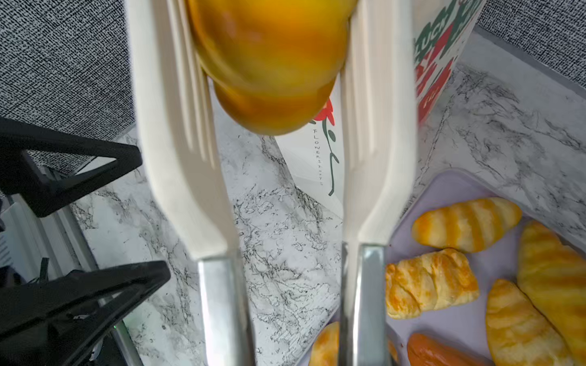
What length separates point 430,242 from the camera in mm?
330

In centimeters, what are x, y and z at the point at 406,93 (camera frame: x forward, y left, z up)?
(6.0, -2.6, 1.9)

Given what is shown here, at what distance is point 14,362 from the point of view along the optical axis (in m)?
0.119

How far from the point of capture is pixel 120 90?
52.9cm

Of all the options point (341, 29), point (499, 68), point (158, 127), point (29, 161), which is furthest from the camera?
point (499, 68)

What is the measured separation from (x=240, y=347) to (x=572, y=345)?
1.273ft

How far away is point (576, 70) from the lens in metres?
0.399

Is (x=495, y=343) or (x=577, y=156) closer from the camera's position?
(x=495, y=343)

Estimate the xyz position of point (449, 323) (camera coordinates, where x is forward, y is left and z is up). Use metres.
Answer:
(0.315, -0.189, -0.159)

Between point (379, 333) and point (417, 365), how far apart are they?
0.301m

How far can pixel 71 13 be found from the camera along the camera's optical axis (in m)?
0.416

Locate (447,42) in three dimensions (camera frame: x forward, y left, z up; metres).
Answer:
(0.215, -0.125, 0.106)

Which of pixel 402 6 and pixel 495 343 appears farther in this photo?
pixel 495 343

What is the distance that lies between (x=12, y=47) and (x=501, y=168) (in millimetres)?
704

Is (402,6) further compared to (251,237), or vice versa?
(251,237)

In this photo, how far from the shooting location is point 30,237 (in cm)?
47.0

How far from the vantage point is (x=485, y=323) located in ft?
1.000

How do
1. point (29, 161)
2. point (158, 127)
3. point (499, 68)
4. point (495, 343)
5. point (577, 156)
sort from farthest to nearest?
point (499, 68) → point (577, 156) → point (495, 343) → point (29, 161) → point (158, 127)

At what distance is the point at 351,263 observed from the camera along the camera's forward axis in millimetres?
63

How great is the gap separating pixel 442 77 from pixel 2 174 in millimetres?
378

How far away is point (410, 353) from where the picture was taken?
300mm

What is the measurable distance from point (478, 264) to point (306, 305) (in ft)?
0.741

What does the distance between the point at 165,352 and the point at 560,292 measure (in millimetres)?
476
